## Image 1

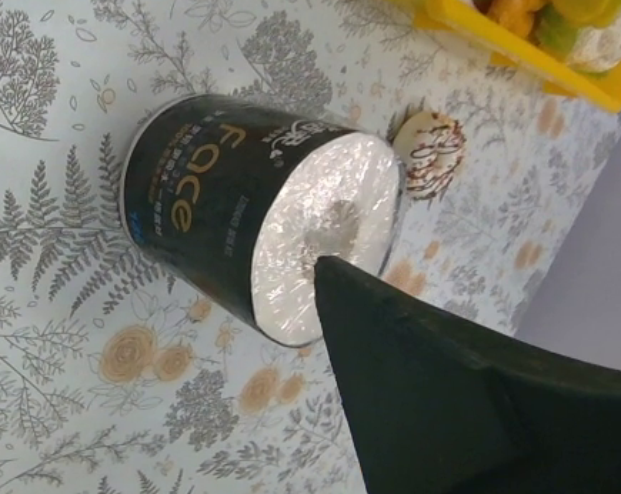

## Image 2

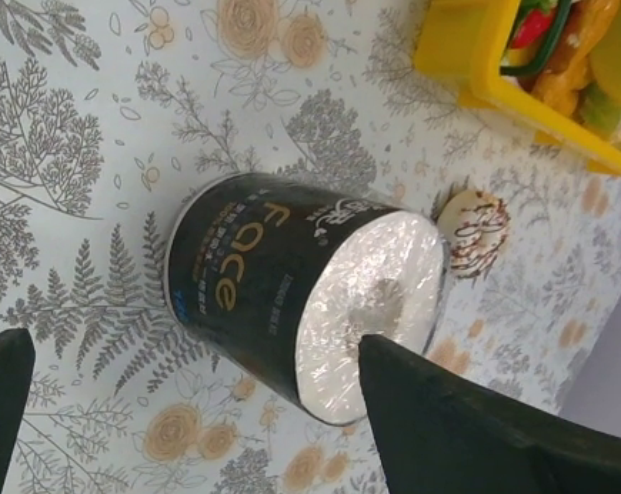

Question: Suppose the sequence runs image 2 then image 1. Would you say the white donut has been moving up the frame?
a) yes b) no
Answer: a) yes

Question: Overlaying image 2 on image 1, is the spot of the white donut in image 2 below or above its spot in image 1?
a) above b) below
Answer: b) below

